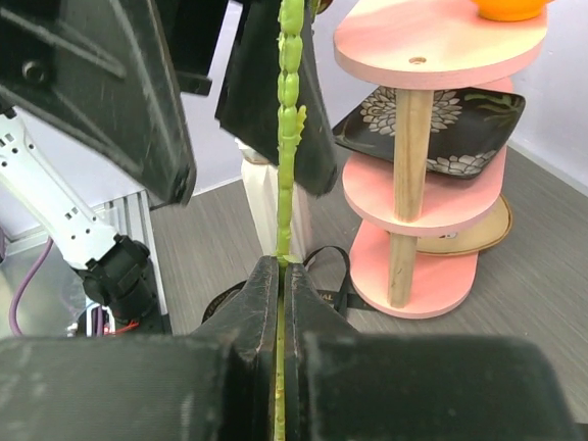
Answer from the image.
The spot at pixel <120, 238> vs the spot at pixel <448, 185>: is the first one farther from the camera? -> yes
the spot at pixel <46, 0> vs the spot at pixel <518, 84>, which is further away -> the spot at pixel <518, 84>
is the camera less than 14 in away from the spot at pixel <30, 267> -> no
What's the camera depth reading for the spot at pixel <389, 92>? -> roughly 22.6 in
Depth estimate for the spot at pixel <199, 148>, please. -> roughly 32.7 in
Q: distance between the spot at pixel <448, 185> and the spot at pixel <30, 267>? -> roughly 28.9 in
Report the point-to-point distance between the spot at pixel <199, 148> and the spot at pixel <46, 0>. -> roughly 28.5 in
